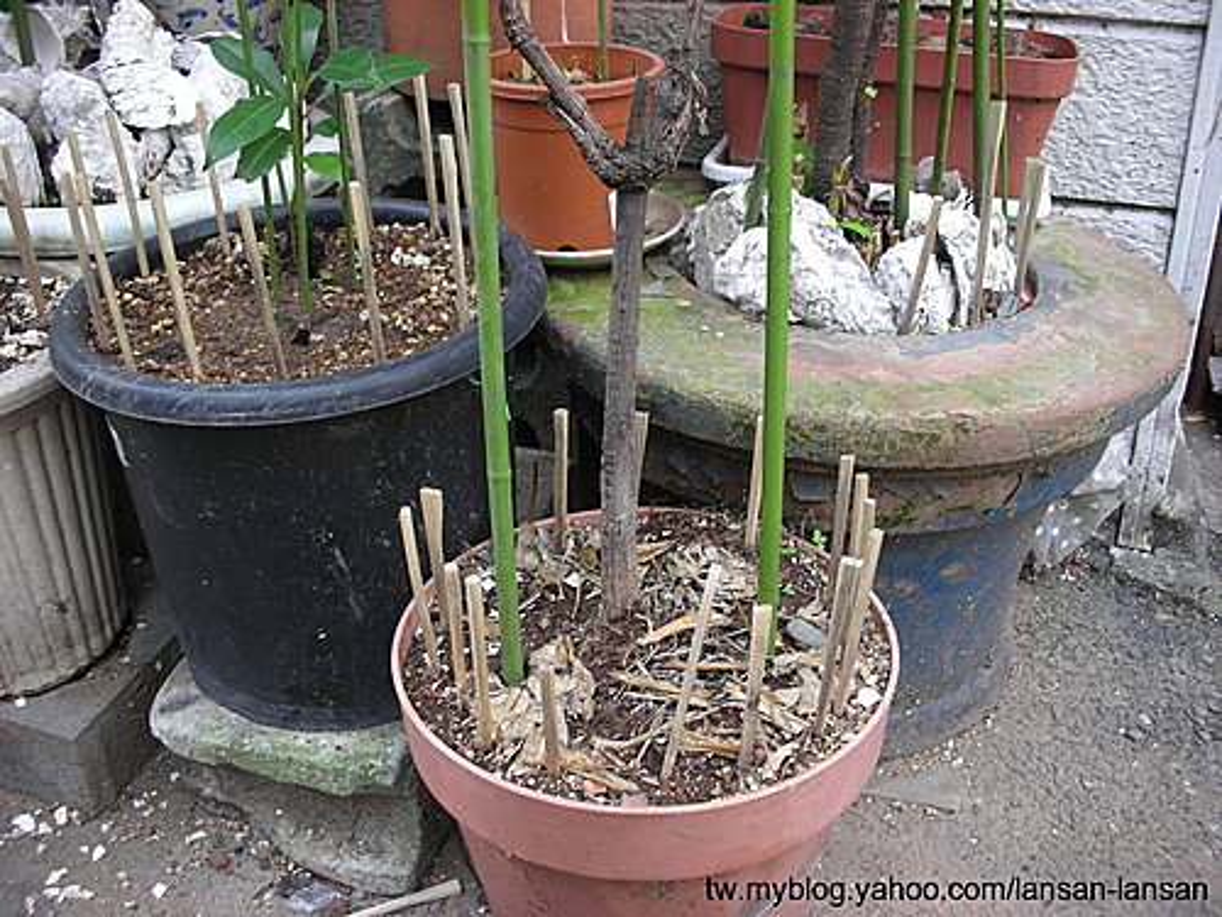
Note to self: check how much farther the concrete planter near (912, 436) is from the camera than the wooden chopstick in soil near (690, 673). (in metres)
approx. 0.20 m
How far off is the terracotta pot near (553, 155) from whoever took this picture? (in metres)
approx. 1.54 m
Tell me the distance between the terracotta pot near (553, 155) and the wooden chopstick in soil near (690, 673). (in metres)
approx. 0.54 m
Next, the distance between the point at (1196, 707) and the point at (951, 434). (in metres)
approx. 0.48 m
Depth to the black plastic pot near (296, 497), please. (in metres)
approx. 1.35 m
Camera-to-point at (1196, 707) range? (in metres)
approx. 1.69 m
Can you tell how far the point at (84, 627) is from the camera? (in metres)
approx. 1.58 m
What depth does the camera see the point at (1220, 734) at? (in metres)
approx. 1.65 m
